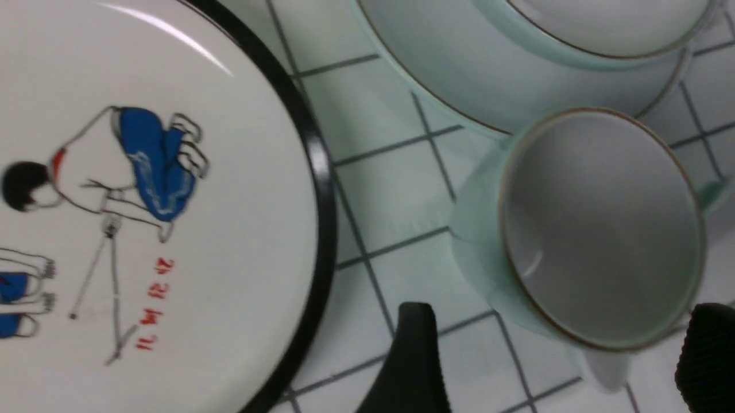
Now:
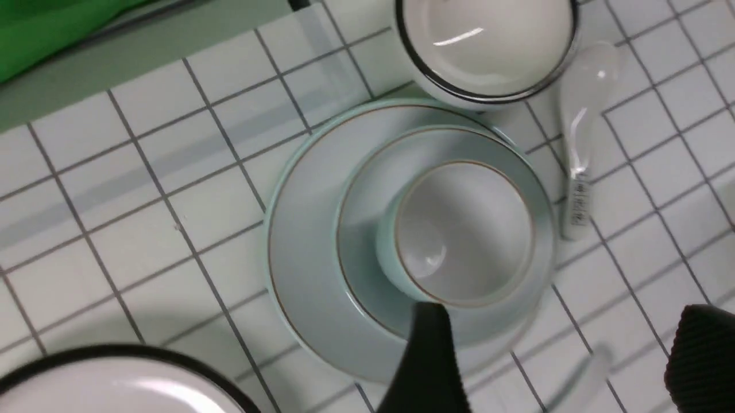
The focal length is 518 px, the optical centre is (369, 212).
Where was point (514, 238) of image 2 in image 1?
out of view
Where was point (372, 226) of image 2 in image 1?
out of view
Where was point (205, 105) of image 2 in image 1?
out of view
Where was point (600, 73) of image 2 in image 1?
out of view
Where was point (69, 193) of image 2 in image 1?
out of view
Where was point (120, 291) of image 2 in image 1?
out of view
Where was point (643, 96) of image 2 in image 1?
out of view
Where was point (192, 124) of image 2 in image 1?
out of view
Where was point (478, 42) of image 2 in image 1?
out of view
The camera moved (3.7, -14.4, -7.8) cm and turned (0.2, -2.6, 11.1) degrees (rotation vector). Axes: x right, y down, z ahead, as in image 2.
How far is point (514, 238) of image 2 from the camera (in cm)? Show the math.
Same point in image 1: out of view, so can't triangulate
Estimated depth ~ 29.1 cm
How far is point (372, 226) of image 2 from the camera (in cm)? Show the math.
Same point in image 1: out of view, so can't triangulate
Estimated depth ~ 28.1 cm
